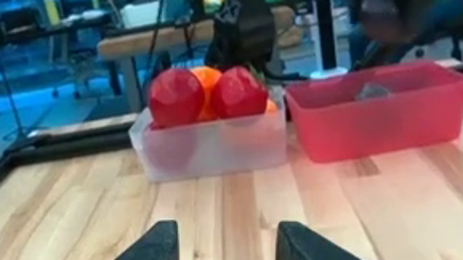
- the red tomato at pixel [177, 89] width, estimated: 62mm.
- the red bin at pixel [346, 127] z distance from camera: 565mm.
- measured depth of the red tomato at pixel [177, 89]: 580mm.
